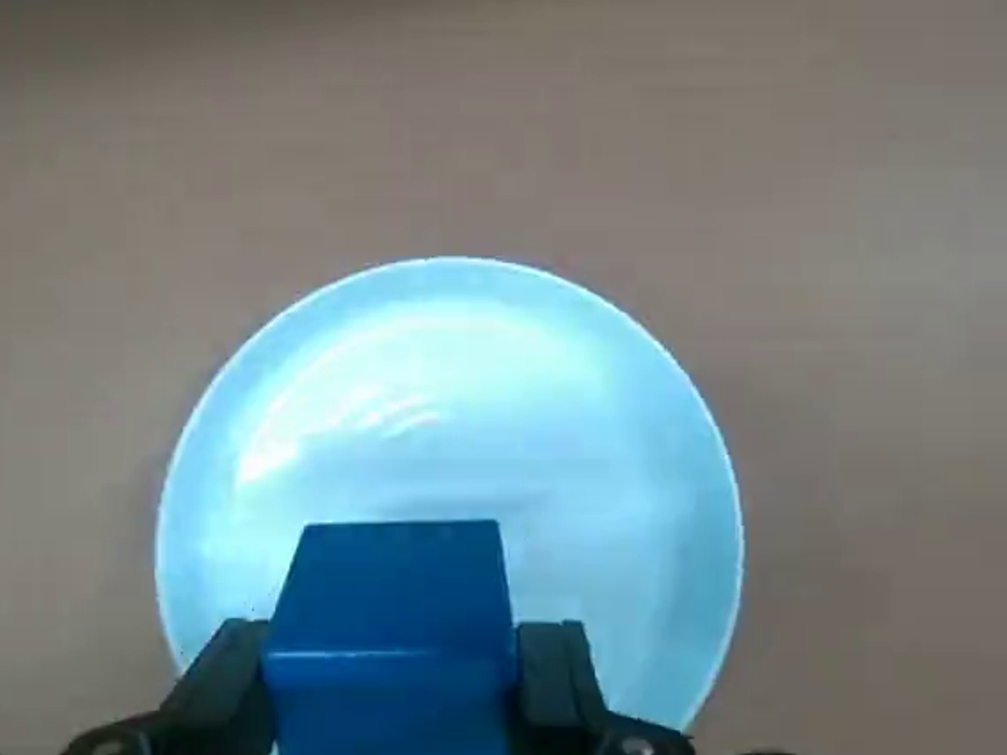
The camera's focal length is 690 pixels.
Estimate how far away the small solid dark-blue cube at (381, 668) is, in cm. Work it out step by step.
Physical size ≈ 4.4 cm
Edge pixels: (263, 668), (515, 668)
Size in the image = 515 - 263 = 252 px
Distance from the camera = focal length × physical size / size in the image = 690 × 4.4 / 252 = 12.0 cm
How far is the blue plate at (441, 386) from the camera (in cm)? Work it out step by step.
Physical size ≈ 18.2 cm
Edge pixels: (177, 446), (740, 511)
Size in the image = √((740 - 177)² + (511 - 446)²) = 567 px
Distance from the camera = focal length × physical size / size in the image = 690 × 18.2 / 567 = 22.1 cm
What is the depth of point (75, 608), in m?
0.226
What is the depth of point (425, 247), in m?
0.239
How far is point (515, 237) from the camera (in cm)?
24.2
